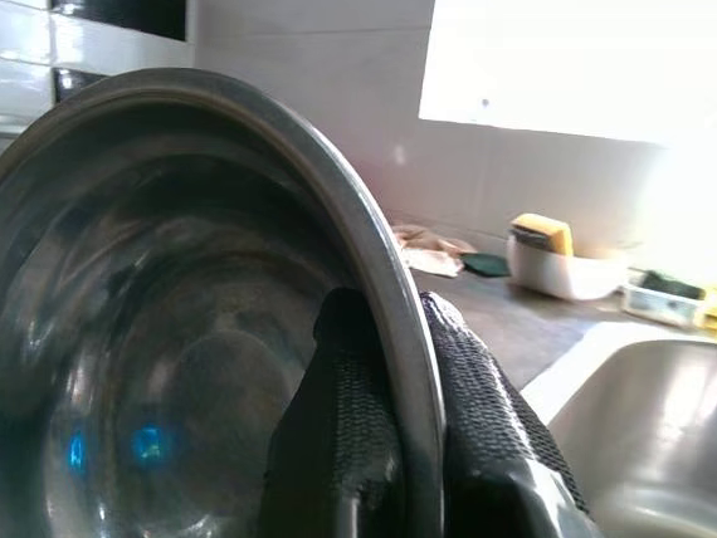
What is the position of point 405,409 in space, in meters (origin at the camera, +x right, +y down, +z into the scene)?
(0.006, 0.017, 0.062)

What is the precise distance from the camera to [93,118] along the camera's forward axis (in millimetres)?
102

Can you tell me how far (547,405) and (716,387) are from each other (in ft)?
0.96

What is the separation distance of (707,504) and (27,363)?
0.63 meters

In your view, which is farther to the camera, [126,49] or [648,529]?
[126,49]

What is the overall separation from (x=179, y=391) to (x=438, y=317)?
8.8cm

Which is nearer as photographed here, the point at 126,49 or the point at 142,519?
the point at 142,519

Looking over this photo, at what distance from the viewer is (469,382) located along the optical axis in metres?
0.07

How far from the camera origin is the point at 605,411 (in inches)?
18.65

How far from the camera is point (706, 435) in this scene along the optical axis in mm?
537

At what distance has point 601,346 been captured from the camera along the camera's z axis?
0.49 metres

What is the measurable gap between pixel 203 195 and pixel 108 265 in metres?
0.04

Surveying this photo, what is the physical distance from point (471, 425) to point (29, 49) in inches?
44.97

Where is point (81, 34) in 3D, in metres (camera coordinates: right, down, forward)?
(-0.540, -0.457, 0.972)

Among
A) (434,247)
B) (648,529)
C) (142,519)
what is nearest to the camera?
(142,519)

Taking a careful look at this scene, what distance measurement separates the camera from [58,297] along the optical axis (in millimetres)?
136

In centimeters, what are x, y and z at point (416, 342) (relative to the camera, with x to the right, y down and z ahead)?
(0.7, 0.9, 6.4)

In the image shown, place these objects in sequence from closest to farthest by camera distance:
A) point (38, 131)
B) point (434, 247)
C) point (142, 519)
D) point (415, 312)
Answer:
point (415, 312), point (38, 131), point (142, 519), point (434, 247)

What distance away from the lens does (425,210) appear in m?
0.85

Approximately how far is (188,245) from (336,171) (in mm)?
77

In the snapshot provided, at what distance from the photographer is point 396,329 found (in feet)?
0.21

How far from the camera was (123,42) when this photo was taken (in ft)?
3.39

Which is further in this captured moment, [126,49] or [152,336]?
[126,49]
